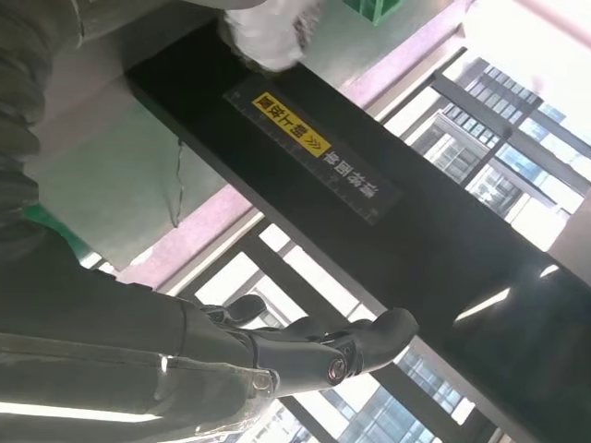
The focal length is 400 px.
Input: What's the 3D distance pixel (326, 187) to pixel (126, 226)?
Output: Around 0.41 m.
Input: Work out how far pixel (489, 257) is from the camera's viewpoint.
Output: Around 0.34 m.
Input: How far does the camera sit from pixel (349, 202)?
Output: Around 0.36 m.
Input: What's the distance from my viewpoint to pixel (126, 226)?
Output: Around 0.64 m.
